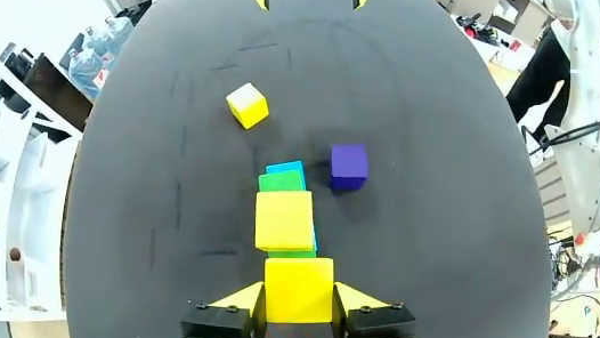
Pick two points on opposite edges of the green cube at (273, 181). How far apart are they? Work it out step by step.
True size ≈ 2.9 cm
Opposite edges: (258, 182), (300, 180)
Size in pixels = sqrt((300 - 258)^2 + (182 - 180)^2) = 42 px
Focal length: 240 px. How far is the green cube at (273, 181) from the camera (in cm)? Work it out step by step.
Depth = focal length * true size / size in pixels = 240 * 2.9 / 42 = 16.6 cm
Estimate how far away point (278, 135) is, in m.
0.243
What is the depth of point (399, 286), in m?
0.195
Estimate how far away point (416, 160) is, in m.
0.230
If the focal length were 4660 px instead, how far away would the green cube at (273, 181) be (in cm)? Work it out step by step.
Depth = focal length * true size / size in pixels = 4660 * 2.9 / 42 = 321.8 cm
